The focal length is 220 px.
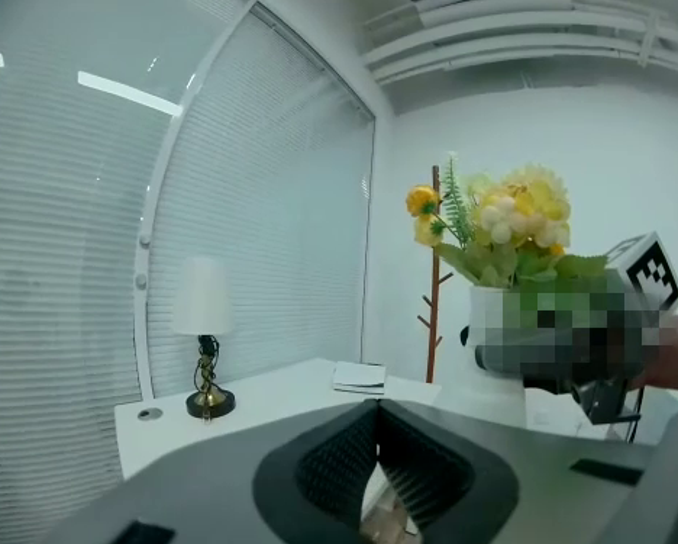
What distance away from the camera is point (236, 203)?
70.9cm

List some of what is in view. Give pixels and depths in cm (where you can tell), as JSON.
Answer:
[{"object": "flowers", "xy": [504, 231]}, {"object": "table", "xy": [273, 398], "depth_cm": 55.1}]

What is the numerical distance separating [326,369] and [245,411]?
0.379 m

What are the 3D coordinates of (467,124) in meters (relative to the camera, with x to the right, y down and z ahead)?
(0.842, -1.052, 1.207)

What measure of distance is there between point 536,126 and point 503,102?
12.34 inches

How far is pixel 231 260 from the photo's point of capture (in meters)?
0.692

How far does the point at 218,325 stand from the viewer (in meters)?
0.444

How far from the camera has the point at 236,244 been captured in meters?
0.710

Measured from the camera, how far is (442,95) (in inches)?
52.77

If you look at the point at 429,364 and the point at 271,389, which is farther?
the point at 429,364

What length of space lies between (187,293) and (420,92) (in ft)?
6.811

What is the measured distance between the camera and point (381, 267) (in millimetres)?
1392

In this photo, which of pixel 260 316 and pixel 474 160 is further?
pixel 474 160

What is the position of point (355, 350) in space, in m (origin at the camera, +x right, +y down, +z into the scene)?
(0.088, 0.448, 1.197)

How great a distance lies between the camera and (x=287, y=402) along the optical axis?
0.530 metres

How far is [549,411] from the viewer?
1.158ft

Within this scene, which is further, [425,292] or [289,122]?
[425,292]

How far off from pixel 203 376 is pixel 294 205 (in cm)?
69.1
